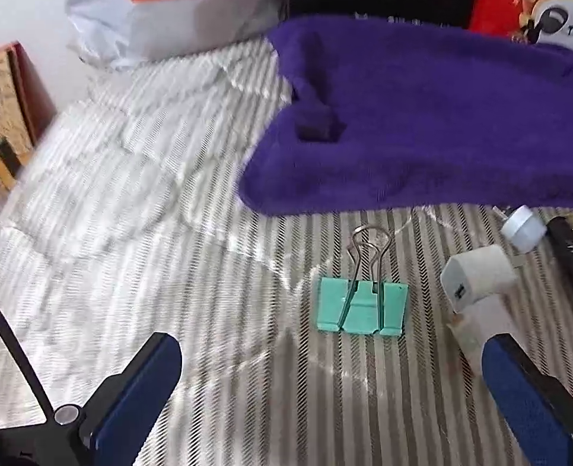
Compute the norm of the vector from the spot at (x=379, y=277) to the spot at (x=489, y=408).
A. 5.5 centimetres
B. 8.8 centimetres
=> B. 8.8 centimetres
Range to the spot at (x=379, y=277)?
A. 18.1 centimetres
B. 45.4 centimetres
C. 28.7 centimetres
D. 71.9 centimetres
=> A. 18.1 centimetres
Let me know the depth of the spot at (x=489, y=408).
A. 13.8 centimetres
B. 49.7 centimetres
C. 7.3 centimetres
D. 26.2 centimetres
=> A. 13.8 centimetres
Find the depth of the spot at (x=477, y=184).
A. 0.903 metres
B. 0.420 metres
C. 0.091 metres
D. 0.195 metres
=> D. 0.195 metres
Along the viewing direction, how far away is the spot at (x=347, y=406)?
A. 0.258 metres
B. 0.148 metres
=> B. 0.148 metres
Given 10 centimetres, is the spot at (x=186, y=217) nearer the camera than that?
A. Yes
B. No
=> B. No
